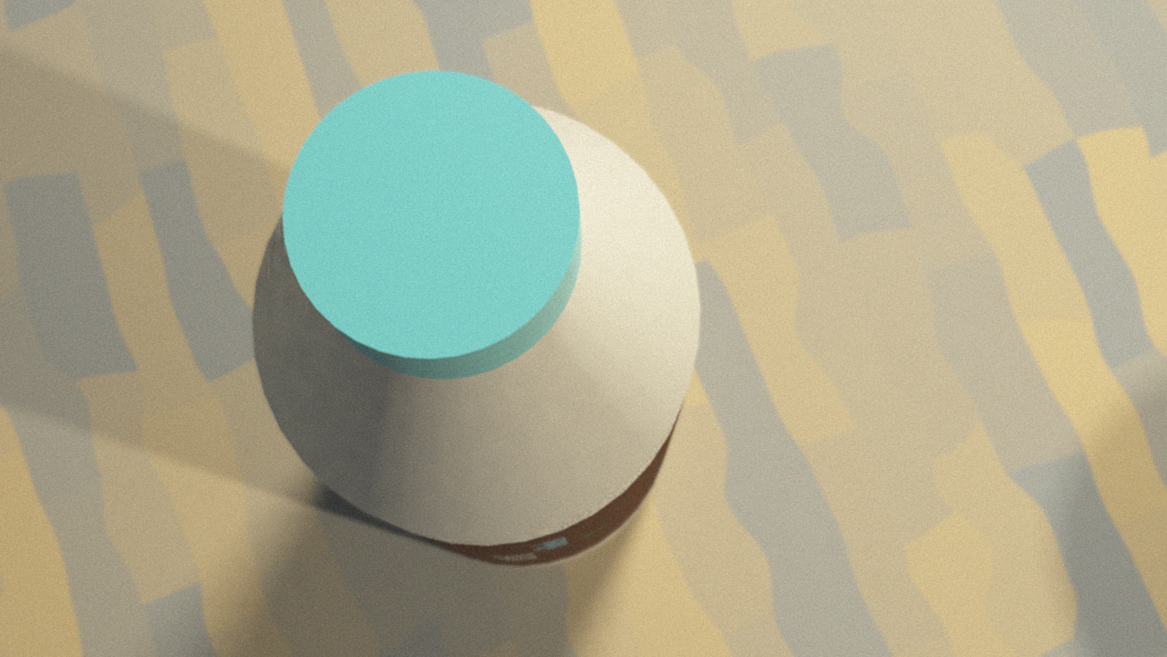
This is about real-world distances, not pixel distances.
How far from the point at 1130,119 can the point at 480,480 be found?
203mm

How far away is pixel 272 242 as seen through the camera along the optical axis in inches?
7.83

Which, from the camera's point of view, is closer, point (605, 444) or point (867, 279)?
point (605, 444)

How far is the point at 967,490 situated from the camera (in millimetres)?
309

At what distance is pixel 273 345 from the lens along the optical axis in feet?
0.63

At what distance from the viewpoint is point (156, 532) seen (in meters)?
0.31

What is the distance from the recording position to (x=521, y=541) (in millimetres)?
209

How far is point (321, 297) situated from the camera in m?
0.15

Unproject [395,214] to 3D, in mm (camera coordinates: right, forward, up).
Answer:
(-19, 150, 11)

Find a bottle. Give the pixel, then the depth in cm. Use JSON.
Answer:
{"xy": [462, 304], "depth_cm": 14.8}

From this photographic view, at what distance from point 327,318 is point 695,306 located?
0.06 m

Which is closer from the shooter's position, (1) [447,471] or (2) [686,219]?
(1) [447,471]

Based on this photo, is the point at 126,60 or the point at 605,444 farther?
the point at 126,60

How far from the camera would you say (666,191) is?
322mm

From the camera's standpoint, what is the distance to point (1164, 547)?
12.04 inches

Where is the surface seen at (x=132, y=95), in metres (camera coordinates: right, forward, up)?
(-0.100, 0.329, 0.051)

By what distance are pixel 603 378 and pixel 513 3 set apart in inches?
6.76

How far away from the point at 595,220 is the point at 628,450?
32 millimetres
